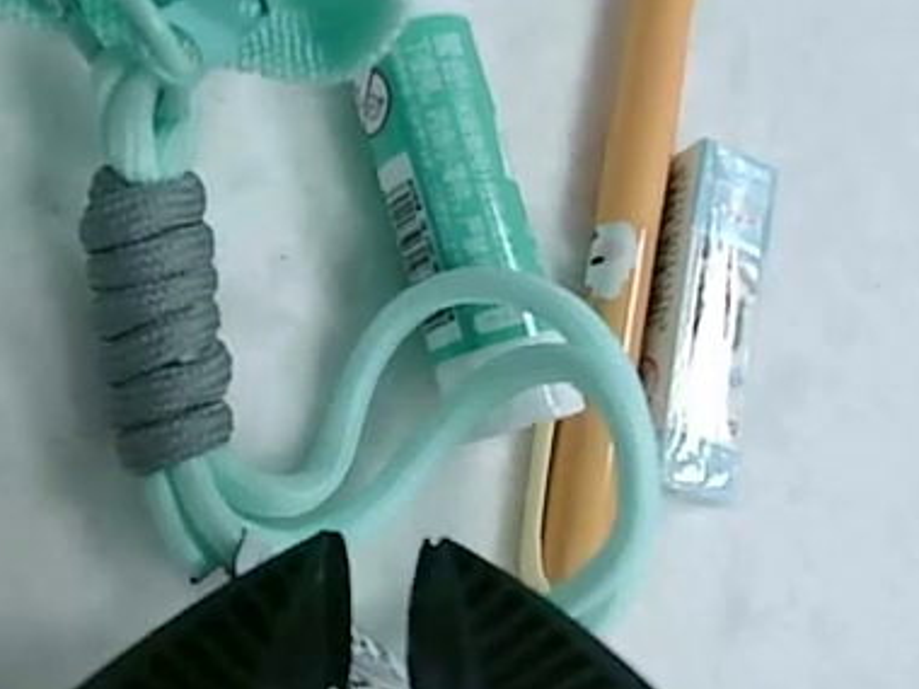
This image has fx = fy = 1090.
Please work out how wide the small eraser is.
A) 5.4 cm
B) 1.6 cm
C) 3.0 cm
B
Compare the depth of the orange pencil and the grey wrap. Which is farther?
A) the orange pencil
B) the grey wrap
A
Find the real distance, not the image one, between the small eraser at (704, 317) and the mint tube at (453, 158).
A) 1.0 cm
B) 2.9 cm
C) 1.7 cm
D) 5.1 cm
D
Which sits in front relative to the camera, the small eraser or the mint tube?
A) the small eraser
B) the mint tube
B
